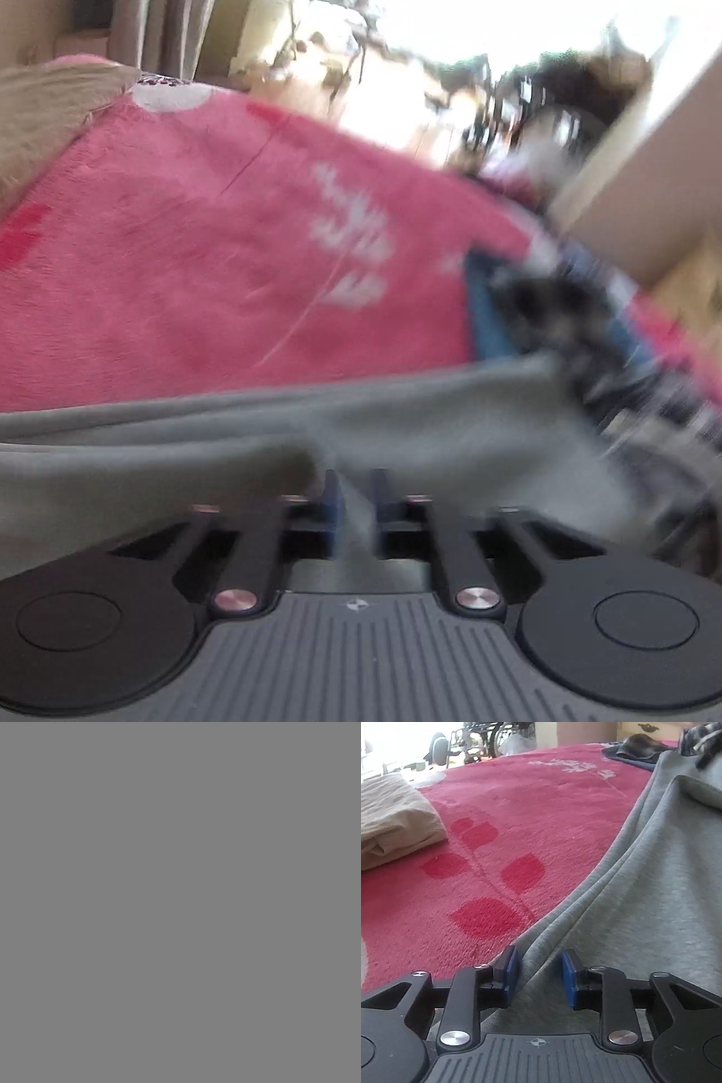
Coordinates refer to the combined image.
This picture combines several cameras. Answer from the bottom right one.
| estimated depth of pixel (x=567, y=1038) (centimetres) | 6.4 |
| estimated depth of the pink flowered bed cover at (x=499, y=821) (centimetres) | 33.3 |
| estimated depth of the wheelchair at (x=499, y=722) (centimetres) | 171.1 |
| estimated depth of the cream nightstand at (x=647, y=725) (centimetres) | 128.0 |
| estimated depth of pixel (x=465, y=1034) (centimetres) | 6.6 |
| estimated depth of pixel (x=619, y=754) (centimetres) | 54.4 |
